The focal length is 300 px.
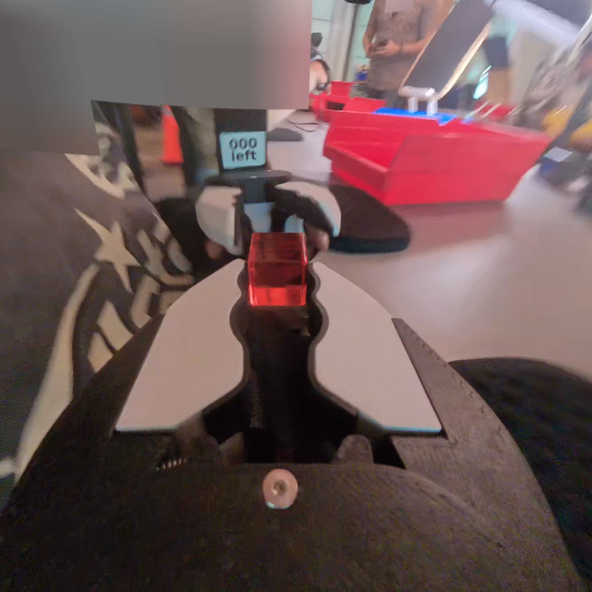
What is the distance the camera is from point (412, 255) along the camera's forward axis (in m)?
0.34

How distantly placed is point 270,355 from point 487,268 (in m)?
0.27

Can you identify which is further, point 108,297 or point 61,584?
point 108,297

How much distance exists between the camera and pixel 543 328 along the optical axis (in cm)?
25.7

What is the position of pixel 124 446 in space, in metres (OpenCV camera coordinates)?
(-0.035, 0.030, 0.059)

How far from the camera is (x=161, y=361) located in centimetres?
7.7

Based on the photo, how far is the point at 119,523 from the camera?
0.05 m

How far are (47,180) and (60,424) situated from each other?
0.17 m

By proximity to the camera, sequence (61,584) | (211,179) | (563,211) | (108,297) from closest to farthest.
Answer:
(61,584) < (108,297) < (211,179) < (563,211)

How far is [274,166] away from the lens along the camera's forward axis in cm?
58.5

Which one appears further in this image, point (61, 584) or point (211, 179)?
point (211, 179)

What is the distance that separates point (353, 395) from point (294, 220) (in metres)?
0.18

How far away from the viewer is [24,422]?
11.2 cm

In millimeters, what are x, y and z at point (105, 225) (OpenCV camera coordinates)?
(-128, -48, 189)

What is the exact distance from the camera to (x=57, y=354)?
13.0 centimetres

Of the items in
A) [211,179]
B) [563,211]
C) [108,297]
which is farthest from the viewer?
[563,211]

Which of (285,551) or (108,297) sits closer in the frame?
(285,551)

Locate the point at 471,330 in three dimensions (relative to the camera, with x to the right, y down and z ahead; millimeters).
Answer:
(137, 26, 244)

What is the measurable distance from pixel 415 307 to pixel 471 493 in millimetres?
217

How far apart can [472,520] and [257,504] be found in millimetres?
34

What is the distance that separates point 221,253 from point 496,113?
3306 mm

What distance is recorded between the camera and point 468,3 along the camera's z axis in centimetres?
102.4

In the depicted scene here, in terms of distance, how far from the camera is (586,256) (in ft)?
1.26
